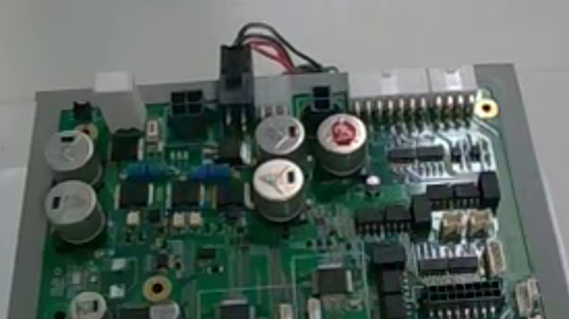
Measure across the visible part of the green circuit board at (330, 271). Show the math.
Real size ≈ 16.9 cm
Edges: (39, 287), (531, 261)
Size in pixels = √((531 - 39)² + (287 - 261)²) = 493 px
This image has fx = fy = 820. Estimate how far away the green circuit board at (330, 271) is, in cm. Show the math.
Distance from the camera = focal length × real size / size in pixels = 820 × 16.9 / 493 = 28.1 cm
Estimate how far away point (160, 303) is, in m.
0.274
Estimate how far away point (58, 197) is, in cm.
27.8
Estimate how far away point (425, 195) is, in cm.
29.1
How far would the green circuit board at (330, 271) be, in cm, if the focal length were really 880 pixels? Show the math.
Distance from the camera = focal length × real size / size in pixels = 880 × 16.9 / 493 = 30.2 cm
